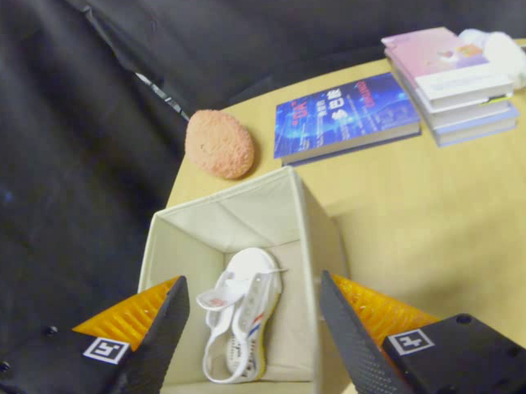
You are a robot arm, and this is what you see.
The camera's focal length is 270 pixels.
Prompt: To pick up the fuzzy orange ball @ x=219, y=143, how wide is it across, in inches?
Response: 5.9 in.

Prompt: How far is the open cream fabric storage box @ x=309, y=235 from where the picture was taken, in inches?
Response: 7.9 in.

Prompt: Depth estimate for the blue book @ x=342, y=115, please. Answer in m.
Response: 0.447 m.

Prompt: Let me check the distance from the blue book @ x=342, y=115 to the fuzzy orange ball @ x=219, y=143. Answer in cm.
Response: 23.4 cm.

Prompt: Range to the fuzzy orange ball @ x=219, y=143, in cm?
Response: 49.4 cm.

